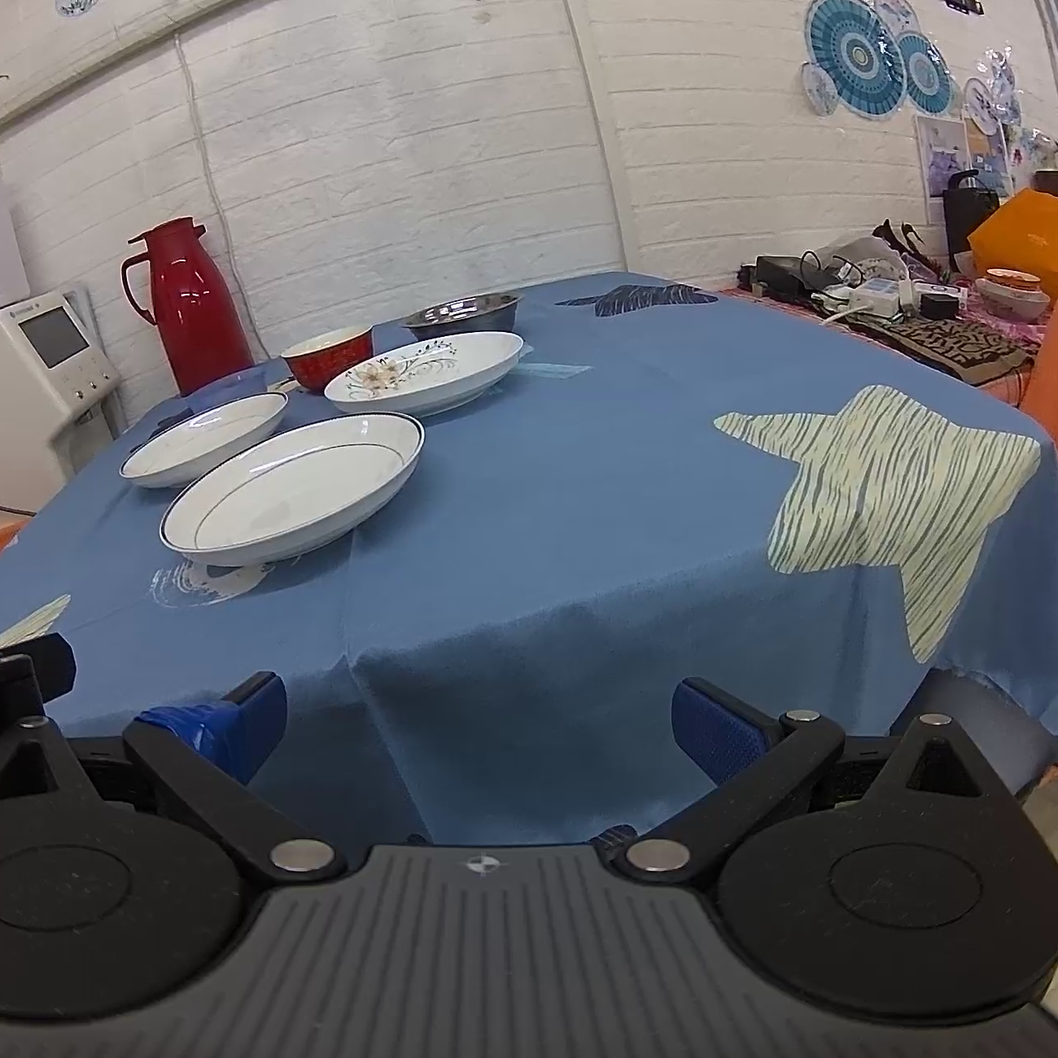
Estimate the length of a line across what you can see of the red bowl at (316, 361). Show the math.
True size ≈ 9.7 cm
Edge pixels: (293, 376), (371, 333)
Apparent size = √((371 − 293)² + (376 − 333)²) = 89 px
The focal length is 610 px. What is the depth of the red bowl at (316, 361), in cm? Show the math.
Depth = focal length × true size / apparent size = 610 × 9.7 / 89 = 66.5 cm
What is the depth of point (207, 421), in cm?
60.0
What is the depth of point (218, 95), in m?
0.779
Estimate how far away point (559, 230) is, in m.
0.995
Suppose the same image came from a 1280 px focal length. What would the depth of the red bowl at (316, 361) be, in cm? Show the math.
Depth = focal length × true size / apparent size = 1280 × 9.7 / 89 = 139.5 cm
